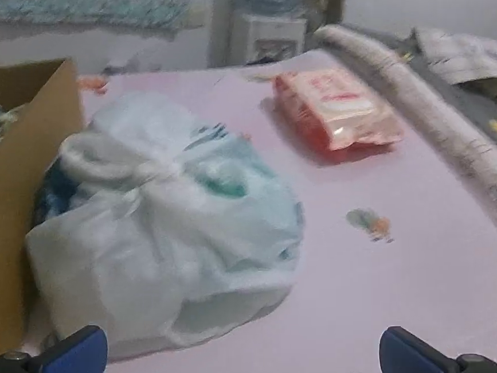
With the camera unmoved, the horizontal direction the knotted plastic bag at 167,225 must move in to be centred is right.
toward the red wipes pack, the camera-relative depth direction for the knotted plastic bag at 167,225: farther
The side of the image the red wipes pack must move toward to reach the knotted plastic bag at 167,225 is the left.
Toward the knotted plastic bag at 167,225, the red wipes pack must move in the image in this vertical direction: down.
